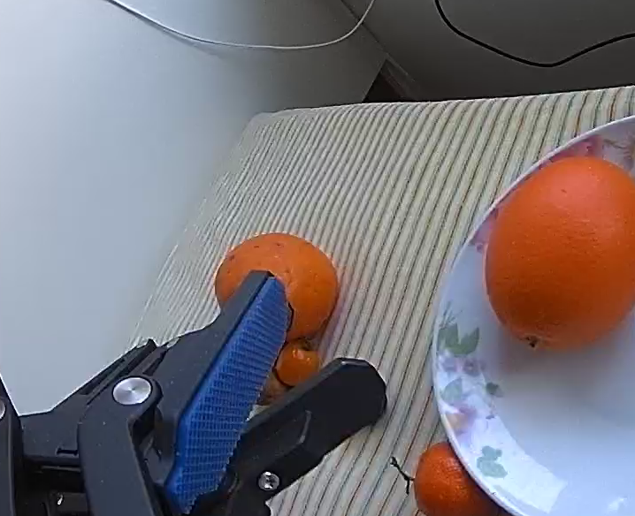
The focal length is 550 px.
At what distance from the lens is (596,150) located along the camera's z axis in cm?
21.3

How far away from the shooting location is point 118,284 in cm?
52.6

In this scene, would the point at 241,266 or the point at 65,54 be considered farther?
the point at 65,54

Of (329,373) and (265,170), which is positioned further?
(265,170)

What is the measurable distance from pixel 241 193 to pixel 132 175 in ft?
0.399

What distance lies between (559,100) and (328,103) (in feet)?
1.325

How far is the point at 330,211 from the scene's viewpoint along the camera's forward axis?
0.385 m

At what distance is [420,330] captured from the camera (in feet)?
0.917

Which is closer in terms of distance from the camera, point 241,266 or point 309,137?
point 241,266

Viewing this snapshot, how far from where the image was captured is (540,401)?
202 mm

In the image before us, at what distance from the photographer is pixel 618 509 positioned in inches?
5.96

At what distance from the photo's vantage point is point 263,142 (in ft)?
1.685

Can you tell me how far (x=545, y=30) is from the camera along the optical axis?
48.7 cm

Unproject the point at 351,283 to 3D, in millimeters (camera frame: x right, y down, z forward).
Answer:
(20, 15, 335)

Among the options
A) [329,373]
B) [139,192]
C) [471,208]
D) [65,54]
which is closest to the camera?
[329,373]

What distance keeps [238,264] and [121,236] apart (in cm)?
25.8

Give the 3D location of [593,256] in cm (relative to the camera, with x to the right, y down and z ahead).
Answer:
(9.0, 0.2, 16.3)

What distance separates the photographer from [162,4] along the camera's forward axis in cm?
50.5

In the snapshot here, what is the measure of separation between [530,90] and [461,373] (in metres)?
0.483

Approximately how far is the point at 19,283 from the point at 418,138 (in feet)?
1.278

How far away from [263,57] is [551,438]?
51.6 cm

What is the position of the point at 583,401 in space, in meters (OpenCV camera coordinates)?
(0.100, 0.062, 0.194)

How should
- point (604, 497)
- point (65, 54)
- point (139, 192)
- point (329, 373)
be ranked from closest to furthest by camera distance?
1. point (329, 373)
2. point (604, 497)
3. point (65, 54)
4. point (139, 192)
